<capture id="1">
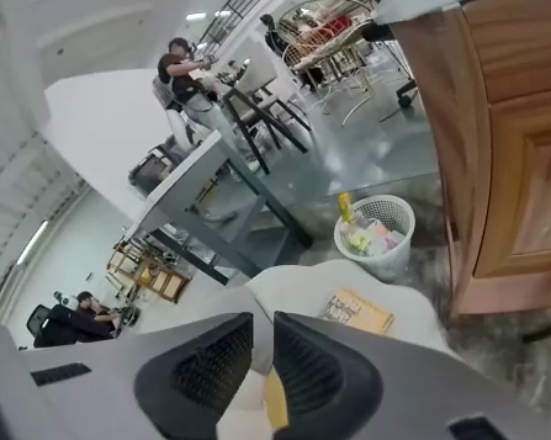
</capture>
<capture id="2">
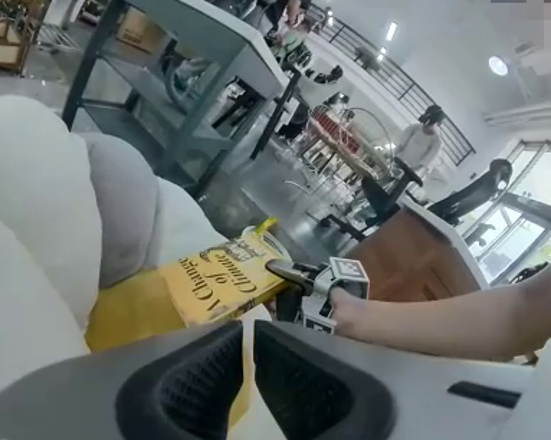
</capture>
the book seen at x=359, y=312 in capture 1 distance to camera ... 43.7 cm
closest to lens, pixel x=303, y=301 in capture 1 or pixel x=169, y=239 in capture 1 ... Pixel x=303, y=301 in capture 1
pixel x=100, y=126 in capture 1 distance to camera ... 207.8 cm
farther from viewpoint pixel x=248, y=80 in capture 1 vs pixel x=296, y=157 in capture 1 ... Pixel x=296, y=157 in capture 1
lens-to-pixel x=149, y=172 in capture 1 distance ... 240.8 cm
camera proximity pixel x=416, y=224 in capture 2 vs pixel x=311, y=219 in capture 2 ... Pixel x=416, y=224 in capture 2
